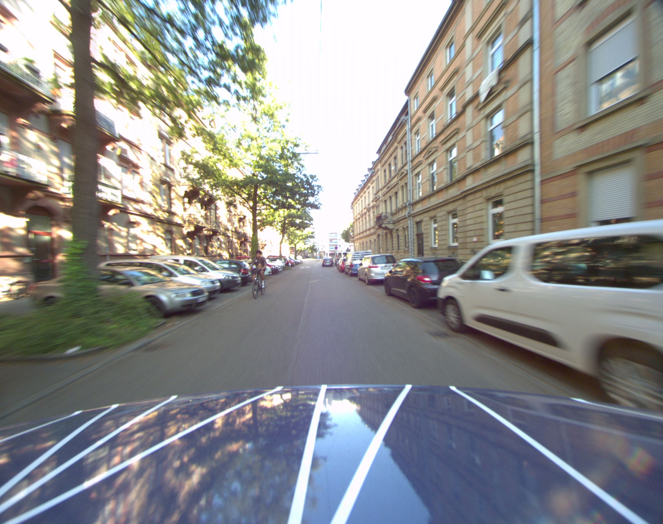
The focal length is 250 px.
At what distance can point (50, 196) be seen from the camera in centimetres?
1068

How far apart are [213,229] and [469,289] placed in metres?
26.4

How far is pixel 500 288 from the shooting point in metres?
3.74

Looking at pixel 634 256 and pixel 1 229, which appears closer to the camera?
pixel 634 256

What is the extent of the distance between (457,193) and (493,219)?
314cm

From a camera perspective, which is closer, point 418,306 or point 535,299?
point 535,299

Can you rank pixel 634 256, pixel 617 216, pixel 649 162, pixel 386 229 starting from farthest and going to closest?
pixel 386 229 → pixel 617 216 → pixel 649 162 → pixel 634 256

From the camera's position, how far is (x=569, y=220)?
809cm

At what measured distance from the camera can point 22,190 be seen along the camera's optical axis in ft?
30.6

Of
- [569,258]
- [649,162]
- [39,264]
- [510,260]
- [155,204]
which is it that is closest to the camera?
[569,258]

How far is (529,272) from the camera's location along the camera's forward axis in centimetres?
328

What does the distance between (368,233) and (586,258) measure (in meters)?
35.9

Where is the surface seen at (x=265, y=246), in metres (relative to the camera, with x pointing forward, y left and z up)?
(55.78, 15.03, 3.53)

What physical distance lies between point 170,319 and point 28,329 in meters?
2.68

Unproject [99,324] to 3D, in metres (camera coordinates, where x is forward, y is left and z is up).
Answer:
(4.88, 4.66, -1.25)

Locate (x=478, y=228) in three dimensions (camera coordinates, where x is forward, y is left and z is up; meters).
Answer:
(12.34, -7.11, 1.64)

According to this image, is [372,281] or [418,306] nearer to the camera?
[418,306]

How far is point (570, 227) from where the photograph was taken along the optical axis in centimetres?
808

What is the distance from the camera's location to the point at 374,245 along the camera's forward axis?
115 feet

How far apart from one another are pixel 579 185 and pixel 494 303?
277 inches

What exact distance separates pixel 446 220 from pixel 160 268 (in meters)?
15.1

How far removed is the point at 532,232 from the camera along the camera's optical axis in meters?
9.36

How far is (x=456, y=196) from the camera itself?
14286mm
